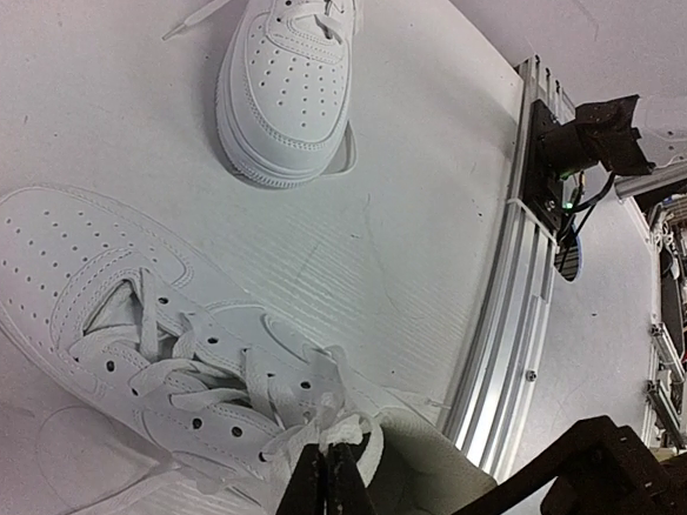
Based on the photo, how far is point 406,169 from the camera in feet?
1.100

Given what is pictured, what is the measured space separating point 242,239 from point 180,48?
0.487 ft

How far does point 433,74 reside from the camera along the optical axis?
0.393m

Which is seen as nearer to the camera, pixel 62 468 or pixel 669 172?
pixel 62 468

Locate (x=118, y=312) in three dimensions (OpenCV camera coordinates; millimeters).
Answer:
(-86, 21, 136)

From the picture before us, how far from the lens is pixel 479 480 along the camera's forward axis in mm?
165

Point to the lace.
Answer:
(318, 416)

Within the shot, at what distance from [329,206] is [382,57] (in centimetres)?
18.0

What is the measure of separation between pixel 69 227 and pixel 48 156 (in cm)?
8.7

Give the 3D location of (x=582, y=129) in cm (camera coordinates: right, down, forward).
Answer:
(26.9, -14.1, 37.9)

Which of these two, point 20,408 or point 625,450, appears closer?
point 625,450

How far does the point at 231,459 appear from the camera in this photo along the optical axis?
0.421ft

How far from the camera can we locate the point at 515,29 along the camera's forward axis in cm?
49.7

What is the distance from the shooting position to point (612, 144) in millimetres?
350

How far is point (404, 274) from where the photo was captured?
30.9cm

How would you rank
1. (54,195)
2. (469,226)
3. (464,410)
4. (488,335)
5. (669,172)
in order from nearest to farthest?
1. (54,195)
2. (464,410)
3. (488,335)
4. (469,226)
5. (669,172)

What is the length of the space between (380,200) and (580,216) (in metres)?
0.347

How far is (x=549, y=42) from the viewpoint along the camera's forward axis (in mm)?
494
